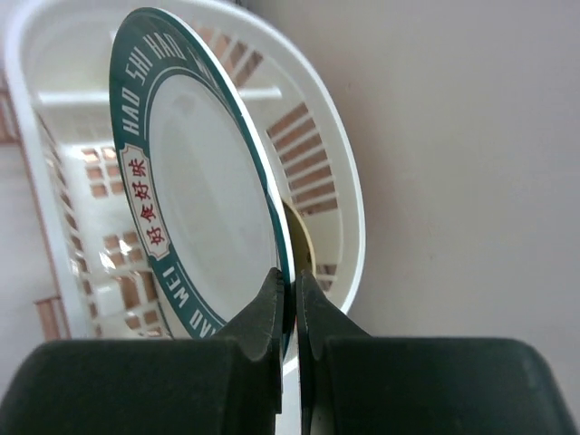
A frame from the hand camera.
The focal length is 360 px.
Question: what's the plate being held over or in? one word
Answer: Rack

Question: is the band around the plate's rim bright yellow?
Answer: No, the band around the rim is dark green.

Question: depth of the green-and-red-rimmed plate at (207, 190)
Answer: Somewhere near 21.3 cm.

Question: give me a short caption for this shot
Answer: Gripper holding a plate at a white rack

